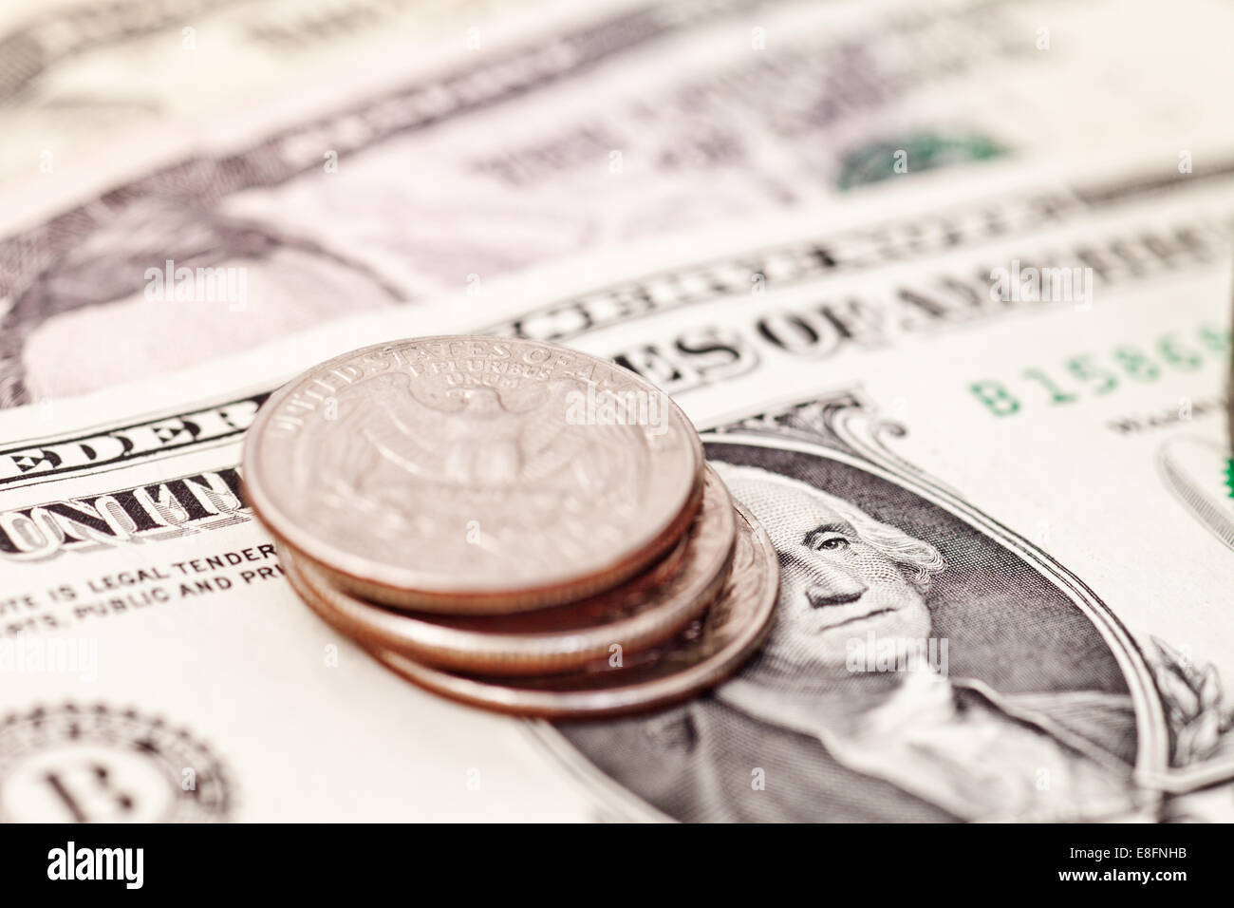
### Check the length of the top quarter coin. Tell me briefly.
My estimate is 2.4 cm.

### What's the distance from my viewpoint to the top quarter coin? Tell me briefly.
About 9.6 cm from the camera.

